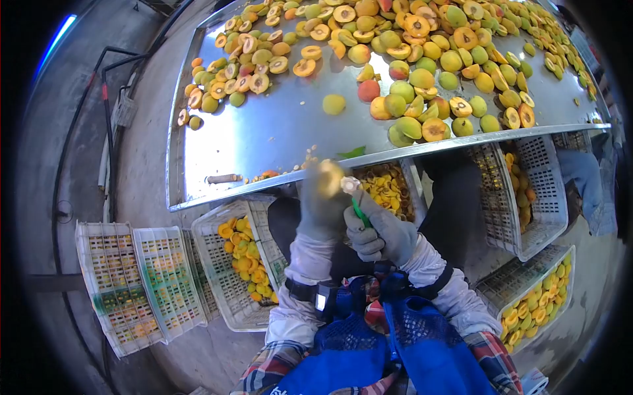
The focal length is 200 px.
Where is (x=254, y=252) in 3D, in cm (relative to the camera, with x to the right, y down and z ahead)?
(-31.2, 26.6, 85.3)

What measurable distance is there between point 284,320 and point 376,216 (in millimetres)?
236

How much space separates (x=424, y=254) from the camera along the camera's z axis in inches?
11.52

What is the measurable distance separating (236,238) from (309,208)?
0.640 meters

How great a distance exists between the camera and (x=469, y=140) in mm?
343

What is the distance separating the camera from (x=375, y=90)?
44.2cm

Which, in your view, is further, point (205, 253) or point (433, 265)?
point (205, 253)

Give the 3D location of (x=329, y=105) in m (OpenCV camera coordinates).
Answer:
(0.016, -0.218, 0.465)

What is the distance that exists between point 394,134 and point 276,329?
1.477 ft

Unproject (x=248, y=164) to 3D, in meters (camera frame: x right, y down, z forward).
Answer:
(-0.213, -0.086, 0.542)

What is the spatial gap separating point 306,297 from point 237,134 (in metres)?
0.496

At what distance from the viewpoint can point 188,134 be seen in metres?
0.663

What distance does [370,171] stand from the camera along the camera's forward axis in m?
0.669

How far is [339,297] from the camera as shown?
16.97 inches

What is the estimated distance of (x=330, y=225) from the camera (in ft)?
1.129

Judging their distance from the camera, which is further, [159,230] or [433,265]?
[159,230]

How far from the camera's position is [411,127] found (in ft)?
1.237

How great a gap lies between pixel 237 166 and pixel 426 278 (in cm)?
54.7

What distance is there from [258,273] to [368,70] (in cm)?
93.1

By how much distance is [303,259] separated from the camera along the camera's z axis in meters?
0.325
